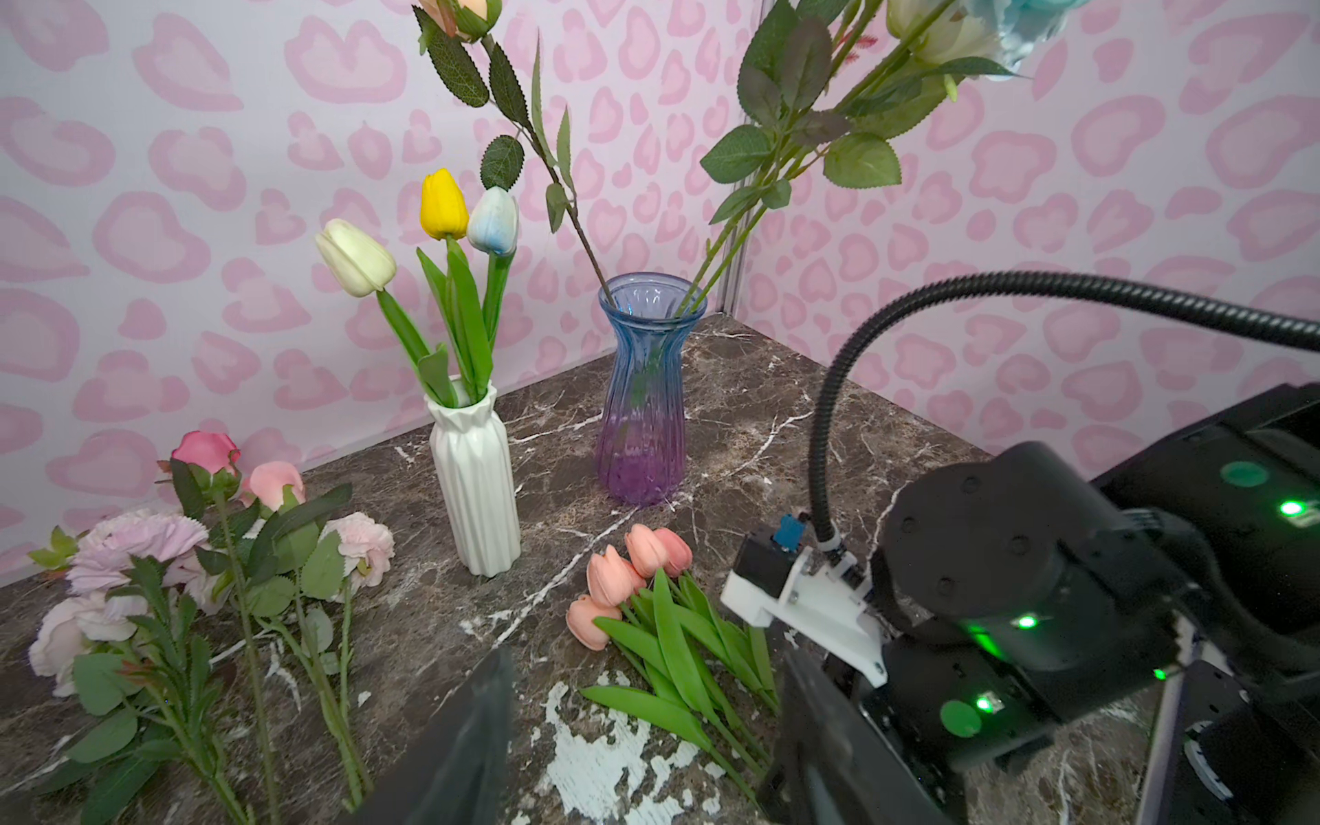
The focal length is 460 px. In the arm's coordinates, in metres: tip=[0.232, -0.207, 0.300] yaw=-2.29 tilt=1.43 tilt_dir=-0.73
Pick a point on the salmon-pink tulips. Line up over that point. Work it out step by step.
Salmon-pink tulips: pixel (606, 579)
Spot straight below the gripper: below the picture
Offset right in the picture ~ -0.017 m
Offset up in the picture ~ 0.202 m
Picture right, in the arm's axes = (cos(yaw), sin(yaw)) = (cos(-2.29), sin(-2.29)) = (-0.659, -0.752)
Picture up, in the arm's axes = (-sin(yaw), cos(yaw)) = (0.752, -0.659)
Move = offset right * picture right + offset up * picture up = -0.017 * (-0.659, -0.752) + 0.202 * (0.752, -0.659) = (0.163, -0.120) m
Target = tip + move = (0.232, -0.207) + (0.163, -0.120) = (0.395, -0.327) m
Length of the move = sqrt(0.163**2 + (-0.120)**2) = 0.202 m
Lined up before moving (within 0.02 m)? 0.202 >= 0.02, so no
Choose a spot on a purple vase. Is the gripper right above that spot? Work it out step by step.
Purple vase: pixel (644, 400)
Spot straight below the gripper: below the picture
Offset right in the picture ~ 0.011 m
Offset up in the picture ~ 0.332 m
Picture right, in the arm's axes = (cos(yaw), sin(yaw)) = (cos(-2.29), sin(-2.29)) = (-0.659, -0.752)
Picture up, in the arm's axes = (-sin(yaw), cos(yaw)) = (0.752, -0.659)
Move = offset right * picture right + offset up * picture up = 0.011 * (-0.659, -0.752) + 0.332 * (0.752, -0.659) = (0.242, -0.227) m
Target = tip + move = (0.232, -0.207) + (0.242, -0.227) = (0.474, -0.434) m
Length of the move = sqrt(0.242**2 + (-0.227)**2) = 0.332 m
Lined up (within 0.02 m)? 0.332 >= 0.02, so no
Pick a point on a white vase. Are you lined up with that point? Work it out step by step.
White vase: pixel (476, 493)
Spot straight below the gripper: below the picture
Offset right in the picture ~ -0.128 m
Offset up in the picture ~ 0.230 m
Picture right, in the arm's axes = (cos(yaw), sin(yaw)) = (cos(-2.29), sin(-2.29)) = (-0.659, -0.752)
Picture up, in the arm's axes = (-sin(yaw), cos(yaw)) = (0.752, -0.659)
Move = offset right * picture right + offset up * picture up = -0.128 * (-0.659, -0.752) + 0.230 * (0.752, -0.659) = (0.257, -0.055) m
Target = tip + move = (0.232, -0.207) + (0.257, -0.055) = (0.489, -0.262) m
Length of the move = sqrt(0.257**2 + (-0.055)**2) = 0.263 m
Lined up (within 0.02 m)? 0.263 >= 0.02, so no
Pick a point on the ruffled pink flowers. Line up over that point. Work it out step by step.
Ruffled pink flowers: pixel (135, 544)
Spot straight below the gripper: below the picture
Offset right in the picture ~ -0.350 m
Offset up in the picture ~ 0.171 m
Picture right, in the arm's axes = (cos(yaw), sin(yaw)) = (cos(-2.29), sin(-2.29)) = (-0.659, -0.752)
Picture up, in the arm's axes = (-sin(yaw), cos(yaw)) = (0.752, -0.659)
Move = offset right * picture right + offset up * picture up = -0.350 * (-0.659, -0.752) + 0.171 * (0.752, -0.659) = (0.359, 0.151) m
Target = tip + move = (0.232, -0.207) + (0.359, 0.151) = (0.591, -0.056) m
Length of the move = sqrt(0.359**2 + 0.151**2) = 0.389 m
Lined up before moving (within 0.02 m)? 0.389 >= 0.02, so no
